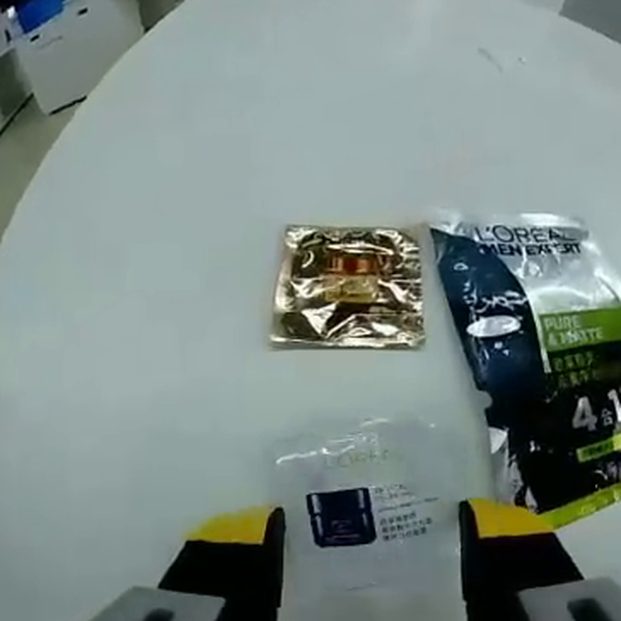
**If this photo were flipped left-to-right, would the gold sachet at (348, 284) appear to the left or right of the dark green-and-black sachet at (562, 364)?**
Right.

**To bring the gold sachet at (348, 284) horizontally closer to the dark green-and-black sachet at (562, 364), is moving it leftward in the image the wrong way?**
Yes.

